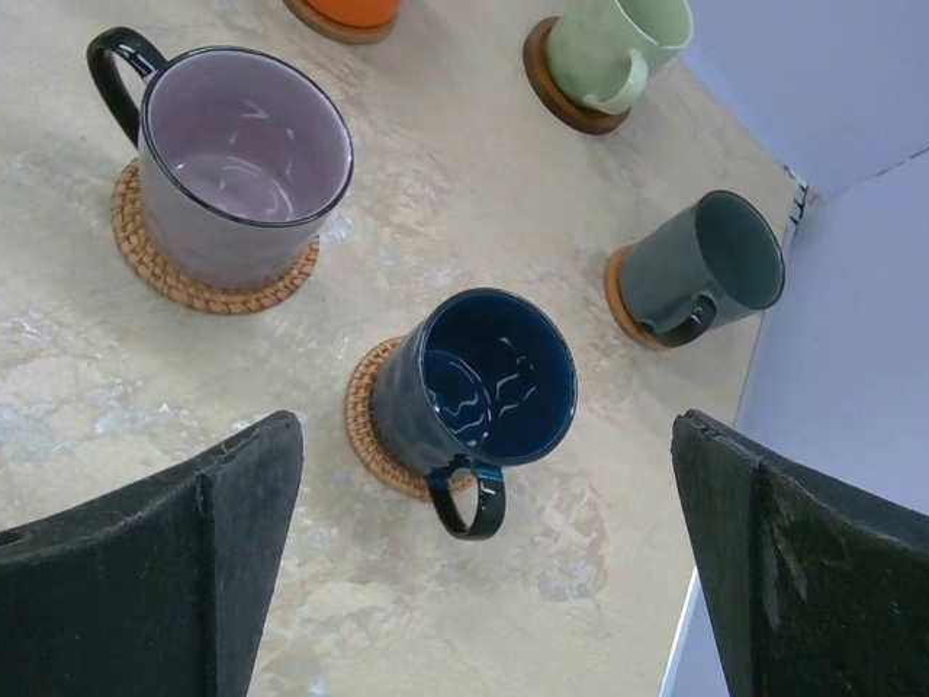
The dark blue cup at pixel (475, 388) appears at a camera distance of 38 centimetres.
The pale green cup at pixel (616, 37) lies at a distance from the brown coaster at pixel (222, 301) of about 33 centimetres.
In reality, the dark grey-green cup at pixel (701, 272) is 8 centimetres wide.
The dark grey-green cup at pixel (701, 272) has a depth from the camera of 41 centimetres.
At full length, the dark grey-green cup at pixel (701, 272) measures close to 12 centimetres.
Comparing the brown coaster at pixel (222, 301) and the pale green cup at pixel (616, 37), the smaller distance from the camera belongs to the brown coaster.
